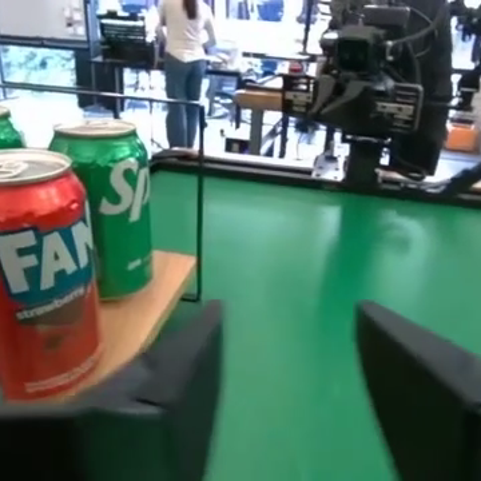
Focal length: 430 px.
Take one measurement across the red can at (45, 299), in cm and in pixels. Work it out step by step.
Real size ≈ 13.0 cm
Edge pixels: (4, 150), (70, 389)
Apparent size = √((70 − 4)² + (389 − 150)²) = 248 px
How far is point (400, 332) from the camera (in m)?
0.085
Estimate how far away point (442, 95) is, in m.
0.642
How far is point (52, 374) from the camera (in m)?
0.226
